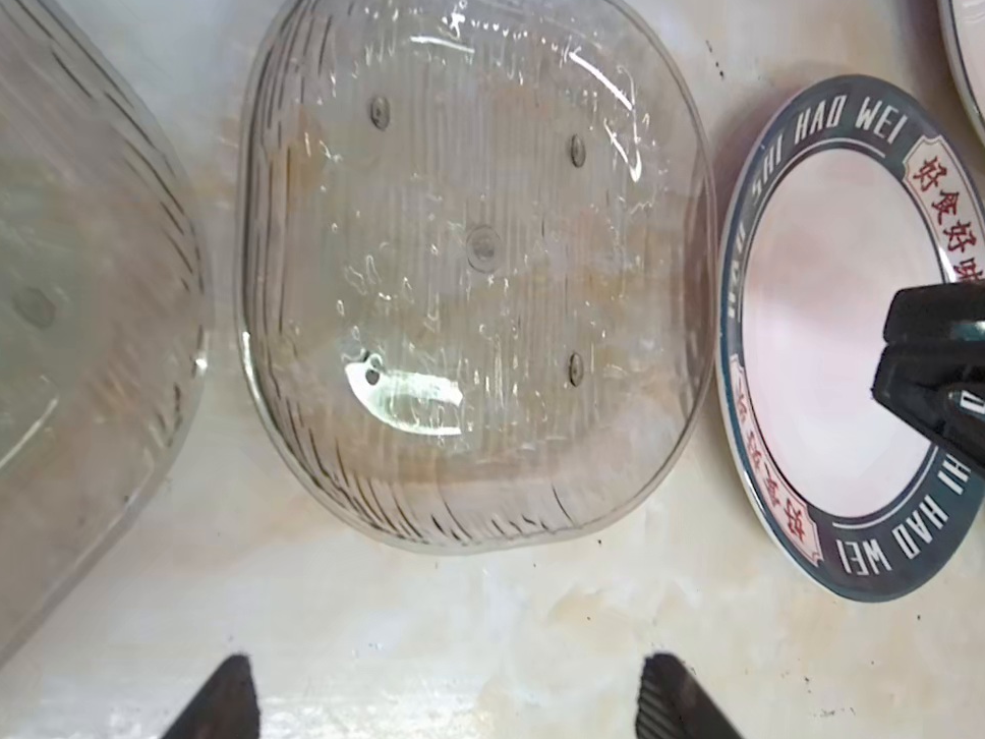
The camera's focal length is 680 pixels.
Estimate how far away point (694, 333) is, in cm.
23.2
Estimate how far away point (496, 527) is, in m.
0.192
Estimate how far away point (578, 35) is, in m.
0.214
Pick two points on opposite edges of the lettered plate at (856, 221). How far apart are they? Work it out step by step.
Real span ≈ 17.8 cm
Edge pixels: (839, 593), (870, 77)
Span in pixels = √((870 - 839)² + (593 - 77)²) = 517 px
